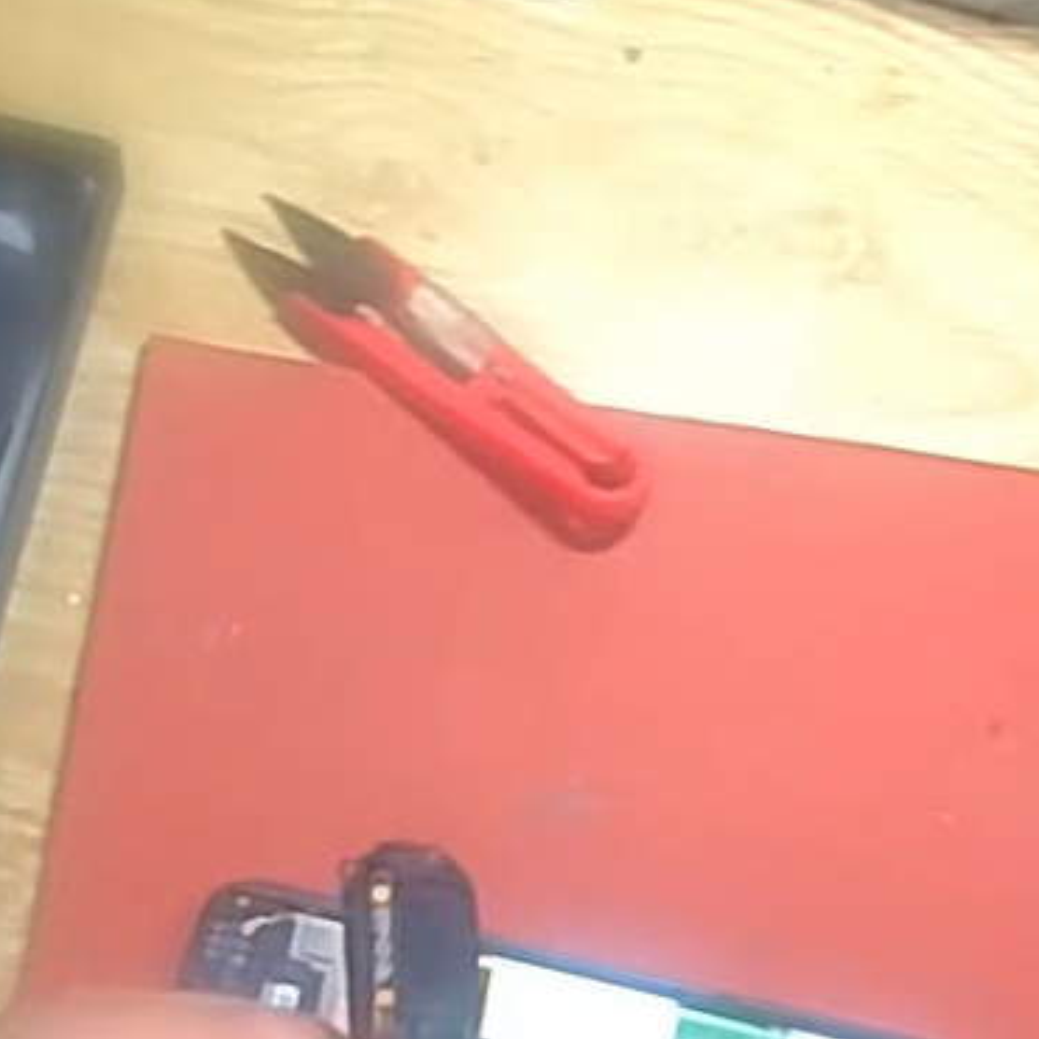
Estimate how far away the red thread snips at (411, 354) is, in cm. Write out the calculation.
Edge pixels: (229, 233), (631, 531)
Actual size ≈ 10.0 cm
Size in the image = √((631 − 229)² + (531 − 233)²) = 500 px
Focal length ≈ 1770 px
Distance = focal length × actual size ÷ size in the image = 1770 × 10.0 ÷ 500 = 35.4 cm
